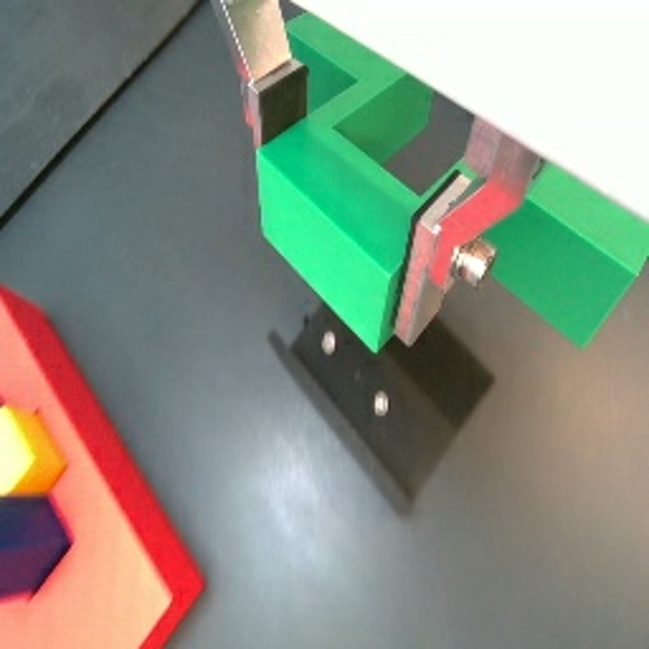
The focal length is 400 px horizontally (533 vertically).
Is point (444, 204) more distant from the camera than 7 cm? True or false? True
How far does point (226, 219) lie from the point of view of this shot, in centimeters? Approx. 35 cm
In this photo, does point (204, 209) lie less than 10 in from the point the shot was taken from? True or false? False
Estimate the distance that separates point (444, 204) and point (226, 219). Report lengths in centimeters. Approx. 26 cm
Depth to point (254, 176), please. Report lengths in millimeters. Approx. 352 mm
